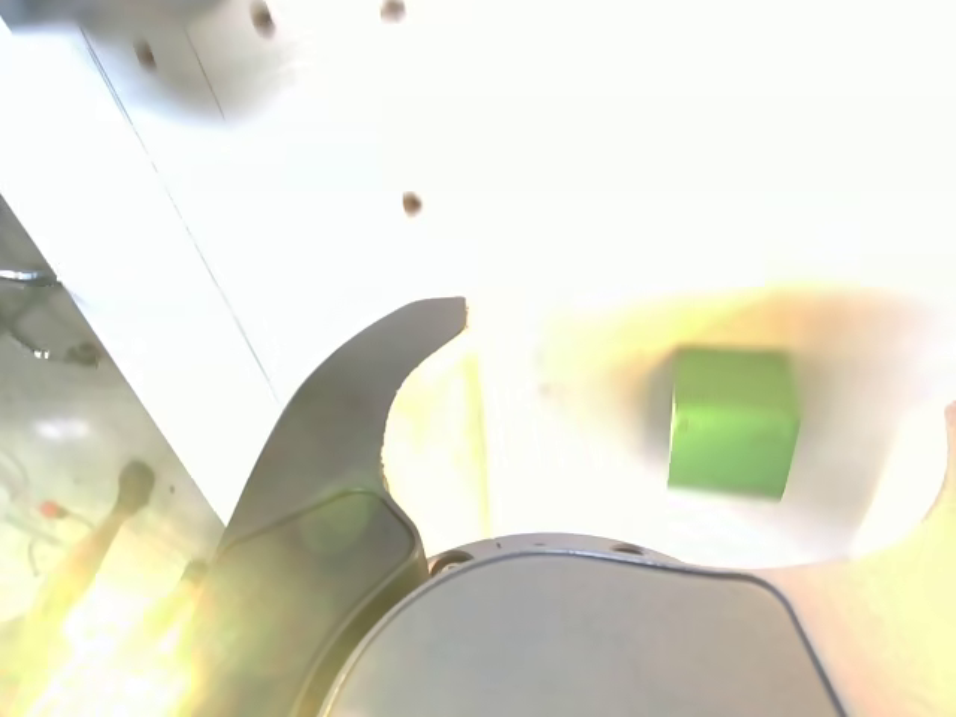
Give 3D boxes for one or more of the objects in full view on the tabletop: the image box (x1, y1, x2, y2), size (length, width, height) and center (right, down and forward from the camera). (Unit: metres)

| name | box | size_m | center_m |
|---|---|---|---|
| green cube | [669, 348, 801, 499] | [0.040, 0.034, 0.045] | [0.094, 0.020, 0.218] |

